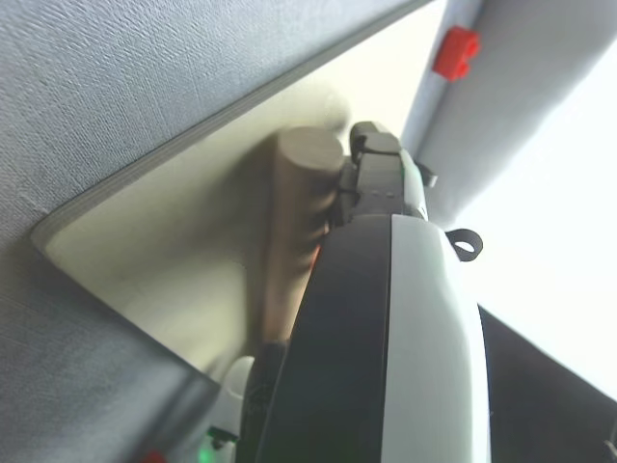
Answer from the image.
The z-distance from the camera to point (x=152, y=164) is 9.7cm.
